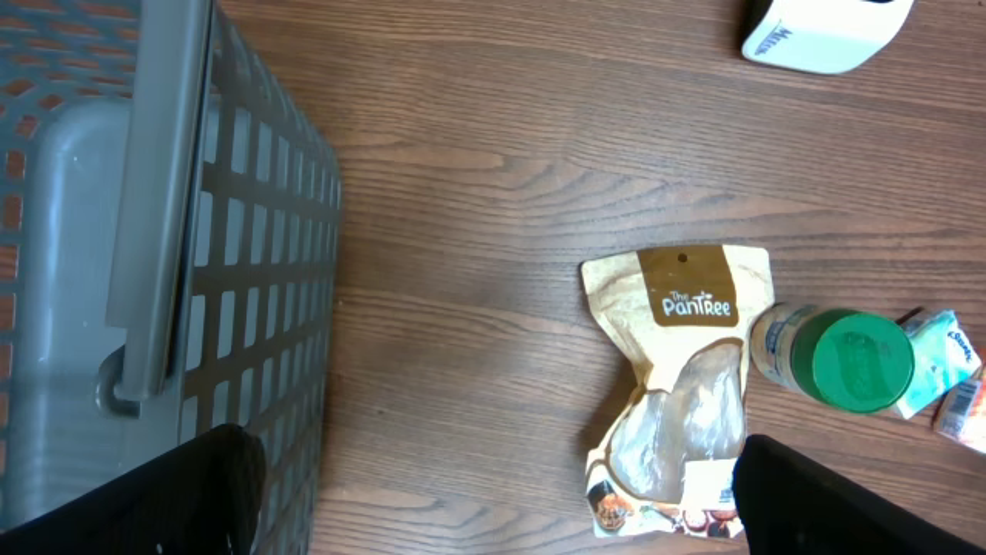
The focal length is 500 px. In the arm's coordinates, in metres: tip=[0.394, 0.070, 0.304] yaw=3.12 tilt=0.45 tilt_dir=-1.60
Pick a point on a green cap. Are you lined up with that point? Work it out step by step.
Green cap: pixel (854, 352)
Going straight down, the gripper lands at: (493, 317)
Gap right in the image ≈ 0.233 m
Gap up in the image ≈ -0.014 m
Image right, in the arm's axes = (cos(yaw), sin(yaw)) = (cos(3.12), sin(3.12)) = (-1.000, 0.022)
Image up, in the arm's axes = (-sin(yaw), cos(yaw)) = (-0.022, -1.000)
Move = gap right × image right + gap up × image up = 0.233 × (-1.000, 0.022) + (-0.014) × (-0.022, -1.000) = (-0.233, 0.019) m
New position = tip + move = (0.394, 0.070) + (-0.233, 0.019) = (0.161, 0.089) m
Distance to move = √((-0.233)² + 0.019²) = 0.234 m
Lined up (within 0.02 m)? 0.234 ≥ 0.02, so no
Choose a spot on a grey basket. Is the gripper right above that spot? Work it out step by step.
Grey basket: pixel (170, 171)
Going straight down, the gripper lands at: (493, 317)
Gap right in the image ≈ -0.084 m
Gap up in the image ≈ 0.061 m
Image right, in the arm's axes = (cos(yaw), sin(yaw)) = (cos(3.12), sin(3.12)) = (-1.000, 0.022)
Image up, in the arm's axes = (-sin(yaw), cos(yaw)) = (-0.022, -1.000)
Move = gap right × image right + gap up × image up = -0.084 × (-1.000, 0.022) + 0.061 × (-0.022, -1.000) = (0.083, -0.063) m
New position = tip + move = (0.394, 0.070) + (0.083, -0.063) = (0.477, 0.007) m
Distance to move = √(0.083² + (-0.063)²) = 0.104 m
Lined up (within 0.02 m)? 0.104 ≥ 0.02, so no
